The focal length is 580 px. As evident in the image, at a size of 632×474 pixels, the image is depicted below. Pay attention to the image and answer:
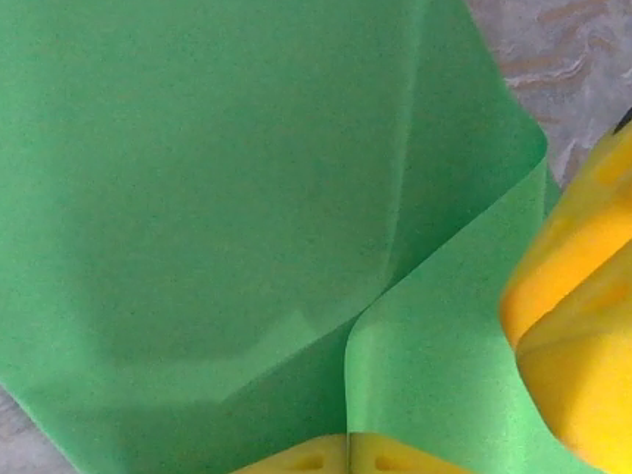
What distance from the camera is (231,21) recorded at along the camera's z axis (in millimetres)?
90

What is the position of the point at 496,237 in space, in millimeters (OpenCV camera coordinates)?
(34, 0, 107)

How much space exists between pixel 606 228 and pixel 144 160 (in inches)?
2.49

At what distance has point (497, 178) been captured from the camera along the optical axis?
0.11 m

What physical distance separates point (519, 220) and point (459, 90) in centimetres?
2.7

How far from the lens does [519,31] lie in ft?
0.38

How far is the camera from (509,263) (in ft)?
0.35

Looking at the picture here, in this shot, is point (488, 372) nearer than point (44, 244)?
No

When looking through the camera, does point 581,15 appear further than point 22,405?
Yes

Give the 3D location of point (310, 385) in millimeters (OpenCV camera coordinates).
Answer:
(-1, 24, 92)

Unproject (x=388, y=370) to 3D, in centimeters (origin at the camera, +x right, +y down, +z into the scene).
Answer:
(1.2, 2.3, 9.7)

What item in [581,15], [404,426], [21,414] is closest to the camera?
[21,414]

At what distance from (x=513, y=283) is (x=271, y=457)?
0.04 meters

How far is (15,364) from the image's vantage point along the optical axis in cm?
7.6

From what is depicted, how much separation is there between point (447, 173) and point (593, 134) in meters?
0.04

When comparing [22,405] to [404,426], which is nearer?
[22,405]

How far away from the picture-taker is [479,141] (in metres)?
0.11

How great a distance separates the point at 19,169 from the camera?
0.08m

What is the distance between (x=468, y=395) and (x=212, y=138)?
6.3cm

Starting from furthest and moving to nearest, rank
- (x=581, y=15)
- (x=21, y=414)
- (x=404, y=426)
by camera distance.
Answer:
(x=581, y=15) > (x=404, y=426) > (x=21, y=414)

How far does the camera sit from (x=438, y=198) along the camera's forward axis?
0.10 meters

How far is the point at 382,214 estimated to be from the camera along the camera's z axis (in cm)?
10.0

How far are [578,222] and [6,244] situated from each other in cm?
7.5
